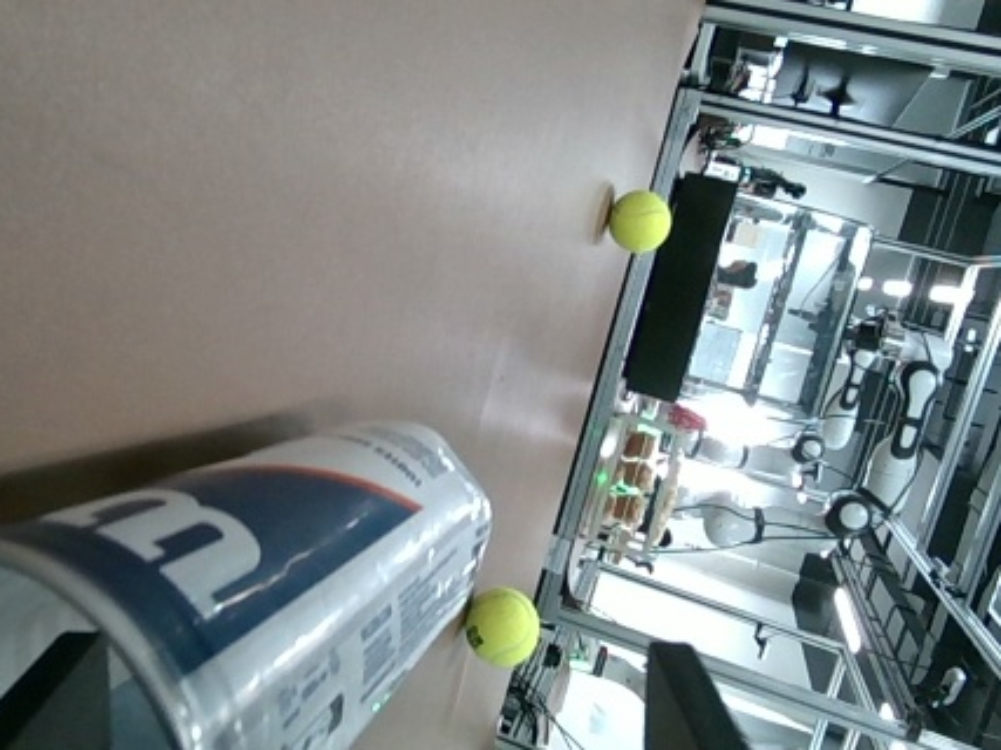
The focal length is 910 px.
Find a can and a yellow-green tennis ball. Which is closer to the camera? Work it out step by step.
Can: pixel (266, 594), depth: about 17.3 cm
Yellow-green tennis ball: pixel (505, 617), depth: about 80.5 cm
Depths: 17.3 < 80.5
Closer to the camera: can
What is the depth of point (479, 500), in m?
0.292
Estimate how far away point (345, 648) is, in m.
0.192
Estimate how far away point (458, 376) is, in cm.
52.3
